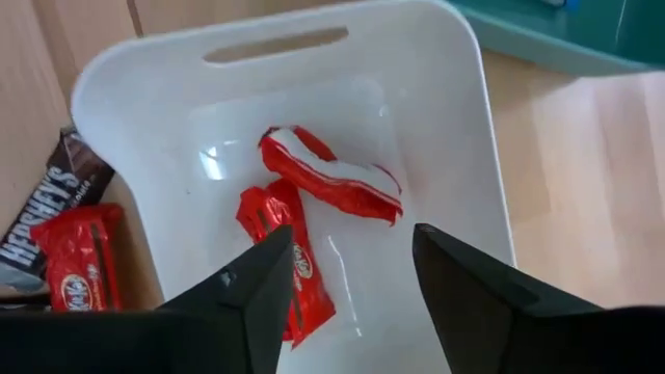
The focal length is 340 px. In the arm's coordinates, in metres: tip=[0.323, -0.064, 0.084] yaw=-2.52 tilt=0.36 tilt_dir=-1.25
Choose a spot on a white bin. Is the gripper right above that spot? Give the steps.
White bin: at (457, 42)
Going straight down, the gripper lands at: (332, 215)
Offset right in the picture ≈ 0.038 m
Offset up in the picture ≈ 0.071 m
Picture right, in the arm's axes = (cos(yaw), sin(yaw)) = (cos(-2.52), sin(-2.52)) = (-0.813, -0.582)
Picture up, in the arm's axes = (-sin(yaw), cos(yaw)) = (0.582, -0.813)
Move = offset right × picture right + offset up × picture up = 0.038 × (-0.813, -0.582) + 0.071 × (0.582, -0.813) = (0.010, -0.080) m
Target = tip + move = (0.323, -0.064) + (0.010, -0.080) = (0.333, -0.144) m
Distance to move = √(0.010² + (-0.080)²) = 0.081 m
Lined up (within 0.02 m)? 0.081 ≥ 0.02, so no
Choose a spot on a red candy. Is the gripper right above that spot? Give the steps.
Red candy: at (68, 270)
Going straight down, the gripper lands at: (332, 215)
Offset right in the picture ≈ -0.127 m
Offset up in the picture ≈ -0.022 m
Picture right, in the arm's axes = (cos(yaw), sin(yaw)) = (cos(-2.52), sin(-2.52)) = (-0.813, -0.582)
Picture up, in the arm's axes = (-sin(yaw), cos(yaw)) = (0.582, -0.813)
Move = offset right × picture right + offset up × picture up = -0.127 × (-0.813, -0.582) + (-0.022) × (0.582, -0.813) = (0.090, 0.092) m
Target = tip + move = (0.323, -0.064) + (0.090, 0.092) = (0.413, 0.028) m
Distance to move = √(0.090² + 0.092²) = 0.129 m
Lined up (within 0.02 m)? 0.129 ≥ 0.02, so no
